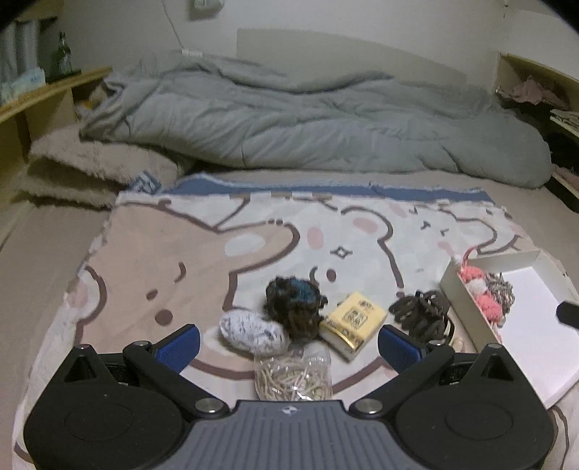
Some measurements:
Question: How far from the camera would you say the bear blanket seen at (x=216, y=253) is? Measure in cm.
Answer: About 41.0 cm.

Question: Let me know the depth of the pink knitted doll seen at (x=481, y=293). Measure in cm.
Answer: 32.1 cm.

Question: Next, the distance between the dark blue-brown scrunchie seen at (x=295, y=302) and the yellow box seen at (x=353, y=319). Measure in cm.
Answer: ~7.8 cm

Question: Which is closer to where the photo was taken from, the yellow box seen at (x=353, y=319) or the grey duvet seen at (x=308, y=119)?
Answer: It looks like the yellow box is nearer.

Question: Which of these is closer to the viewer: point (x=337, y=35) or the fluffy beige pillow seen at (x=90, y=169)?
Answer: The closer one is the fluffy beige pillow seen at (x=90, y=169).

Question: Estimate the distance between the camera and the grey scrunchie seen at (x=501, y=289). Measure in cm.
Answer: The grey scrunchie seen at (x=501, y=289) sits about 33.0 cm away.

Question: What depth would a depth sensor at the camera report for the white speckled pouch seen at (x=253, y=331)? Measure in cm.
Answer: Estimated at 27.9 cm.

Question: Report the depth value at point (x=430, y=274). Measure in cm.
Answer: Maybe 40.1 cm.

